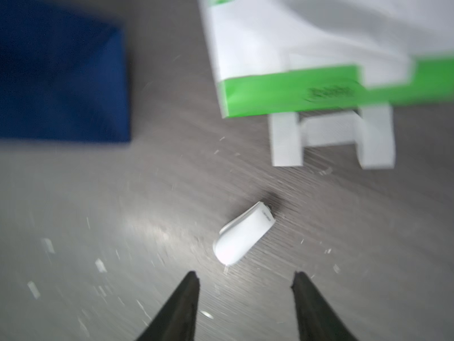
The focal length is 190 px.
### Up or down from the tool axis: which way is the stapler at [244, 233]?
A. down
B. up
A

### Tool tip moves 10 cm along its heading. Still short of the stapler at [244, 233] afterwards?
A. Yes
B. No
B

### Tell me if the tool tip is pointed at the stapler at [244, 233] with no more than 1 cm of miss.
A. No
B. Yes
A

